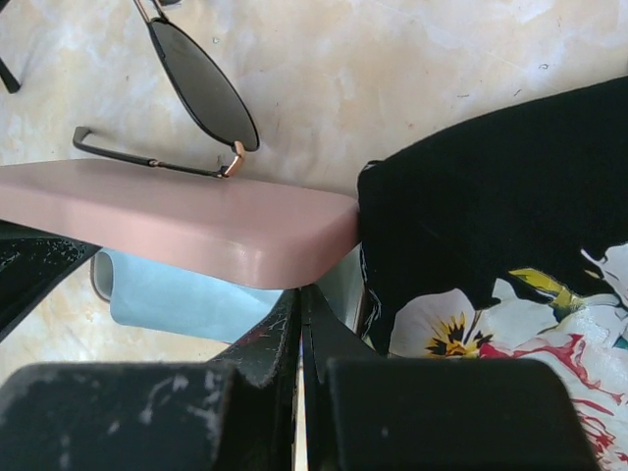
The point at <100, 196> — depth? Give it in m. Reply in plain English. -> The point at <100, 196> is at a depth of 0.132 meters.
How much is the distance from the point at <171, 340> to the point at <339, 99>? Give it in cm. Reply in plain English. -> The estimated distance from the point at <339, 99> to the point at <171, 340> is 16.3 centimeters.
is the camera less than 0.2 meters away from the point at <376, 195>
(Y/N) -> Y
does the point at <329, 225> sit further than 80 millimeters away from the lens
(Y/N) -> Y
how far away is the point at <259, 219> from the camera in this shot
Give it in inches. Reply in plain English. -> Measured from the camera, the point at <259, 219> is 4.7 inches away.
